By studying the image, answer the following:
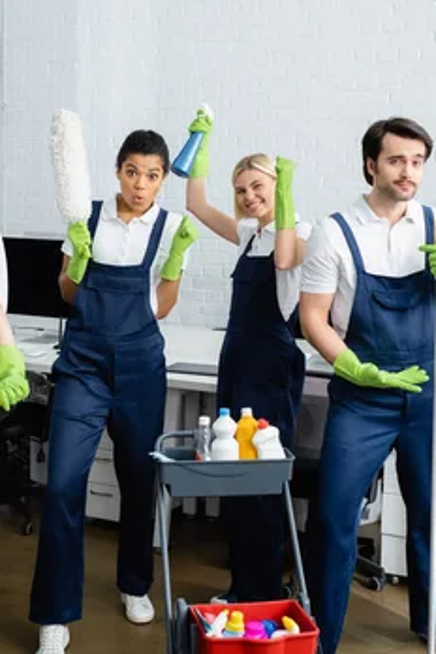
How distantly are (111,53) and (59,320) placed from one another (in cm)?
173

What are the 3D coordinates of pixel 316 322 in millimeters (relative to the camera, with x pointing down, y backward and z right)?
(-14, -3135, 276)

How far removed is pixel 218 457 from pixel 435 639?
92cm

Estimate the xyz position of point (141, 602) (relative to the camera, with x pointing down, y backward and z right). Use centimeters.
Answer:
(91, -370, -25)

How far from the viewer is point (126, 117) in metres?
5.87

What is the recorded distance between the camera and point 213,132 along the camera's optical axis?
5643mm

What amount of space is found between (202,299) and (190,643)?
10.1 feet

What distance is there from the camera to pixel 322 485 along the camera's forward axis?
3153 millimetres

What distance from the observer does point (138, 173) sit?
10.8 feet

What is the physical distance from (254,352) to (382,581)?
1087mm

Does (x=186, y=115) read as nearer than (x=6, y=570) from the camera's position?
No

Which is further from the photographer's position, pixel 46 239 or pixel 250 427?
pixel 46 239

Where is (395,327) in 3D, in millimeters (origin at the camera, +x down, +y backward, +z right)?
(2, -3138, 496)

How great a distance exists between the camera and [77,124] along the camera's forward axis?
3.30 meters

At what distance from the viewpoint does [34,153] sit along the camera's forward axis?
19.9ft

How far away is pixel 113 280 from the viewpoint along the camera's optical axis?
11.1 feet

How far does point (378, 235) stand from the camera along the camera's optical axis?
314 centimetres

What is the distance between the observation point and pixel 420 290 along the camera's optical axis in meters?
3.15

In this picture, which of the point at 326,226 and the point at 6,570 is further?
the point at 6,570

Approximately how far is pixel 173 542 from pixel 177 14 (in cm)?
274

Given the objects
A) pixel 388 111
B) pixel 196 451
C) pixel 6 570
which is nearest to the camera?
pixel 196 451

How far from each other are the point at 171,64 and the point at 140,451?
9.37 feet

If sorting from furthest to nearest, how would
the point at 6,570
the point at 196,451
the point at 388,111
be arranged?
the point at 388,111
the point at 6,570
the point at 196,451
